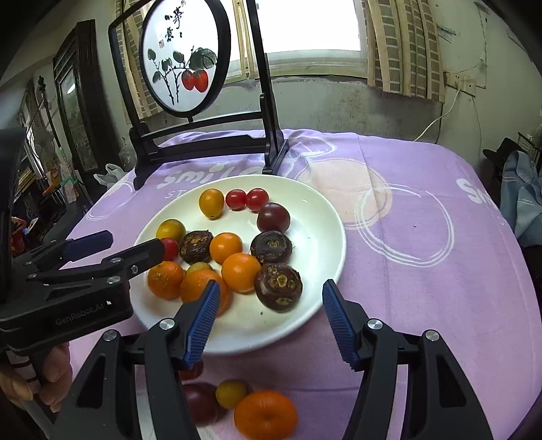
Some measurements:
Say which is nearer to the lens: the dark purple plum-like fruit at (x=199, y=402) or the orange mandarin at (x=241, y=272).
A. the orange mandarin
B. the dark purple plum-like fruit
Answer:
B
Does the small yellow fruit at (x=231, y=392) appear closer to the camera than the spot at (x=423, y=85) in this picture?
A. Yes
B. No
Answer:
A
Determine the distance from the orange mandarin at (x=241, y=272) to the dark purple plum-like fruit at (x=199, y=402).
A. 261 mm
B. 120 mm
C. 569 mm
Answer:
B
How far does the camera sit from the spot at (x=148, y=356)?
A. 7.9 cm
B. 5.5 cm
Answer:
B
